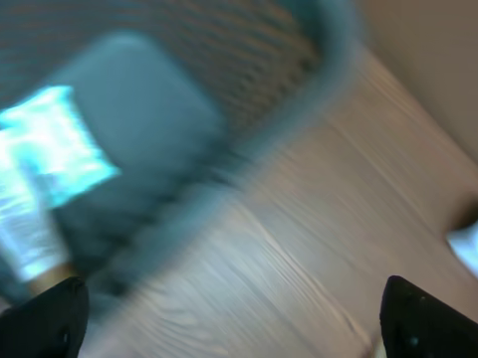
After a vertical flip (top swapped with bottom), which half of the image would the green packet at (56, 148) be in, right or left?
Left

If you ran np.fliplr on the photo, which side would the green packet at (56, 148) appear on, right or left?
Right

